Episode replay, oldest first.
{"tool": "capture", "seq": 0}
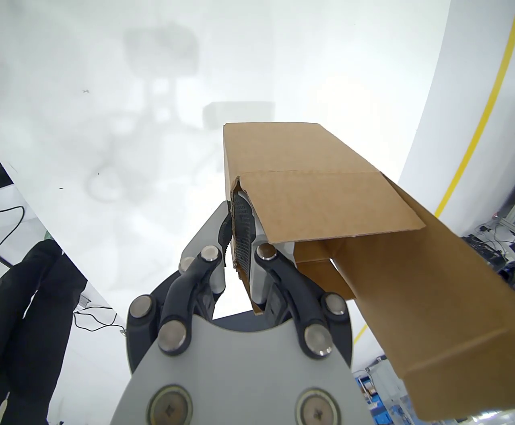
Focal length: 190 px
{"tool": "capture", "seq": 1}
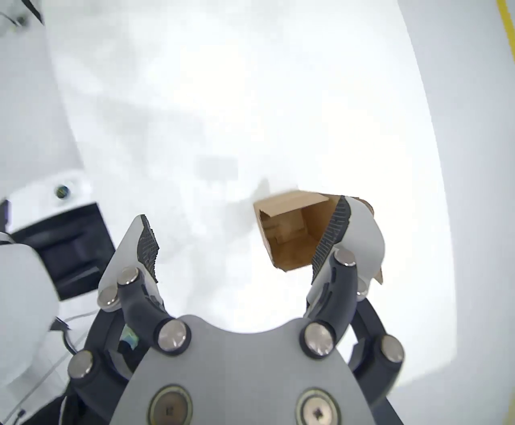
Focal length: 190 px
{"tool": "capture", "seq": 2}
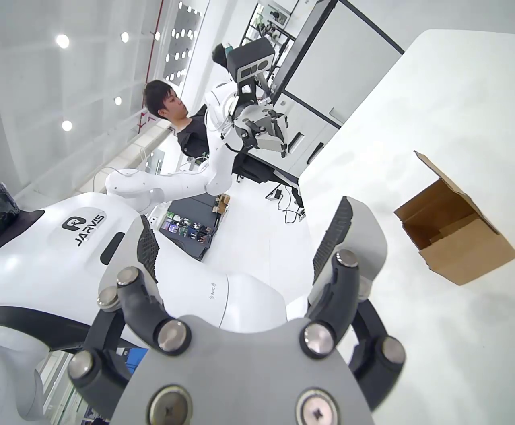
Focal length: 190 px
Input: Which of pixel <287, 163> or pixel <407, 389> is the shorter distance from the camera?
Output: Pixel <407, 389>.
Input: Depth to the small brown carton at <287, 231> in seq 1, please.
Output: ~33 centimeters.
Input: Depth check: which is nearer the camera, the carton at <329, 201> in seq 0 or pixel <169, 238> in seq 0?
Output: The carton at <329, 201> in seq 0.
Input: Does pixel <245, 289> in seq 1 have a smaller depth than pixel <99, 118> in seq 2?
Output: Yes.
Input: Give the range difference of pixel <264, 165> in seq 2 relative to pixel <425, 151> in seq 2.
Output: ~86 centimeters.
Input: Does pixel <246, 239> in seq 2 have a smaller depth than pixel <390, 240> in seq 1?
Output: No.
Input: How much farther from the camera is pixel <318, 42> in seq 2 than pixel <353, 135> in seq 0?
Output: 41 centimeters.
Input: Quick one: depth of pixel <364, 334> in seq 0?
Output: ~301 centimeters.
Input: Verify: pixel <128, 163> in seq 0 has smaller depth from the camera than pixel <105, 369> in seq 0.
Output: Yes.
